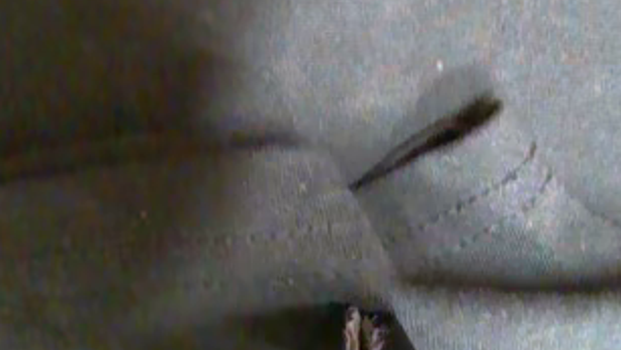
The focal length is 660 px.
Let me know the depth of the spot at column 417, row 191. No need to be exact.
5in.
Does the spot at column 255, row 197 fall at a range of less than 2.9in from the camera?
No.
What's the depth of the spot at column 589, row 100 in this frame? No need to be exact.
5in.
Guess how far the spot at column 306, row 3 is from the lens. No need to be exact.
4in.
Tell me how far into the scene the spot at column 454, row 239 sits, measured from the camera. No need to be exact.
5in.
